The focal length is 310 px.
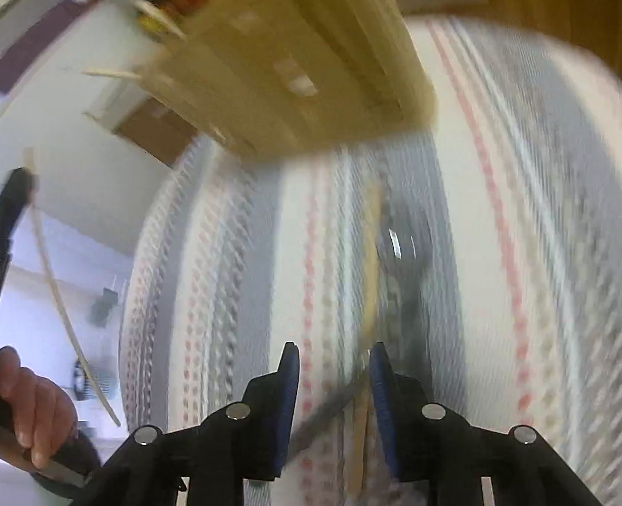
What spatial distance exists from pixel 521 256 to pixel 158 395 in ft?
1.057

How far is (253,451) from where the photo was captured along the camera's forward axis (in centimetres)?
6.7

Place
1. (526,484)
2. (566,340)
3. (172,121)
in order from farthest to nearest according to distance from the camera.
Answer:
(172,121)
(566,340)
(526,484)

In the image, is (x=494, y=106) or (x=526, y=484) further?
(x=494, y=106)

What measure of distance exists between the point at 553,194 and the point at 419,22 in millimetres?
250

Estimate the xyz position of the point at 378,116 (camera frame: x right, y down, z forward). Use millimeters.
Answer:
(44, -94, 192)

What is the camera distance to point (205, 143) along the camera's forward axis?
37.1 centimetres

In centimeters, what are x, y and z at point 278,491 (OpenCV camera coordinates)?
(-2.6, 15.8, 15.9)

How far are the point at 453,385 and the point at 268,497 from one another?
14.7 centimetres

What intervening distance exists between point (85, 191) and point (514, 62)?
75.6 cm

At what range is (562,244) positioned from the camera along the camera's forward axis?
12.8cm

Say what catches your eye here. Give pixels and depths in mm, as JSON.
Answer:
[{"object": "blurred spoon", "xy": [399, 254], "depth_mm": 180}]

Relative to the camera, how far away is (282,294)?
0.215 metres

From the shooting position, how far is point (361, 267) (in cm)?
19.0

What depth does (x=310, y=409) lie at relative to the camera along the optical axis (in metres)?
0.172

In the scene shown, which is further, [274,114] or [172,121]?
[172,121]

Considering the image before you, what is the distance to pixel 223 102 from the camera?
196mm

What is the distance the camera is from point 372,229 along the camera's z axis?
0.196m
